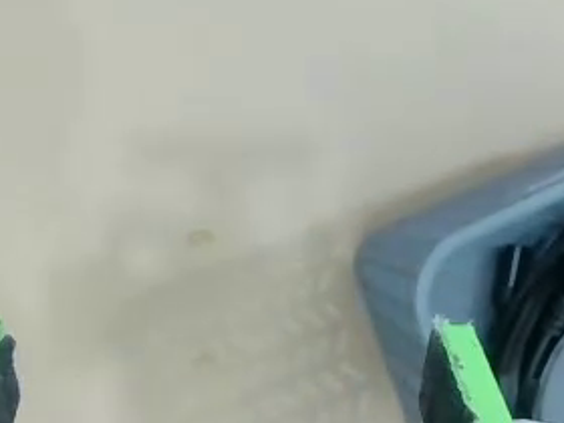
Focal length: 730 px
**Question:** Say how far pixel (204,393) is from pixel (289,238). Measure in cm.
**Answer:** approx 8.7 centimeters

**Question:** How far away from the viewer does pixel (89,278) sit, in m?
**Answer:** About 0.340 meters from the camera.

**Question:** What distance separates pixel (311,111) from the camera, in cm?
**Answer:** Somewhere near 35.1 centimeters.

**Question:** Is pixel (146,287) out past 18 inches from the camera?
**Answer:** No

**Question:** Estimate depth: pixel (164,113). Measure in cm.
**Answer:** 34.2 centimeters or so.

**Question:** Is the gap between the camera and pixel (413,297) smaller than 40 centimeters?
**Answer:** Yes

